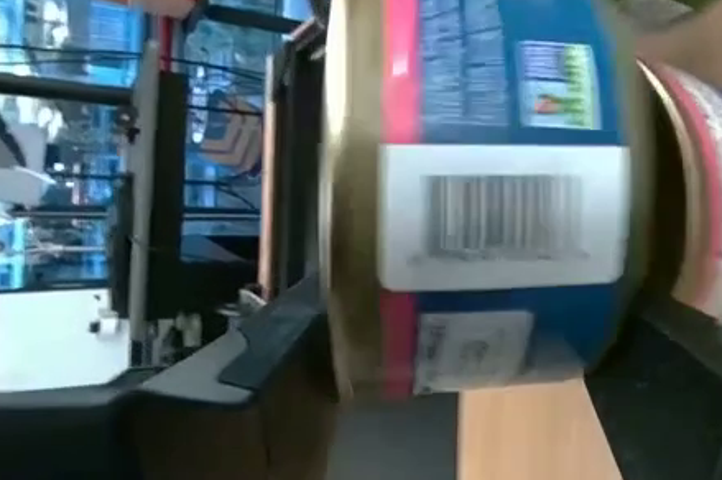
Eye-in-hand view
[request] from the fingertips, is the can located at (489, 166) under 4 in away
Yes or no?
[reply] Yes
